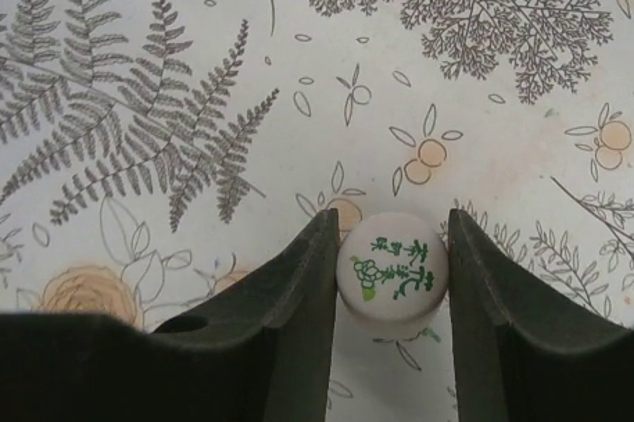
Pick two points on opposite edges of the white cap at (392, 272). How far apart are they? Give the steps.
Actual span: about 2.8 cm
Edges: (392, 213), (392, 324)
Apparent span = 324 - 213 = 111 px
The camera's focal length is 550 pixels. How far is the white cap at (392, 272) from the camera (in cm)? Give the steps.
Distance = focal length * actual span / apparent span = 550 * 2.8 / 111 = 13.9 cm
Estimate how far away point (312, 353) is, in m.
0.10
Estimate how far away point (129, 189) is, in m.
0.19
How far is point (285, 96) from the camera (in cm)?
19.1
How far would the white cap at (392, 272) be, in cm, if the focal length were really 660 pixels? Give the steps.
Distance = focal length * actual span / apparent span = 660 * 2.8 / 111 = 16.6 cm
